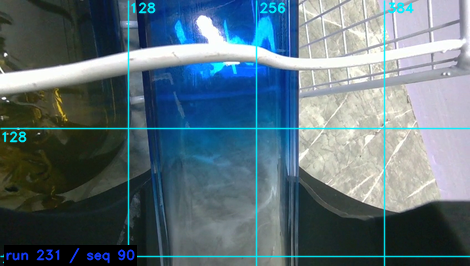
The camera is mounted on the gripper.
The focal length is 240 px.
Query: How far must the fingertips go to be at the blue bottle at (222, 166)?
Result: Something like 6 centimetres.
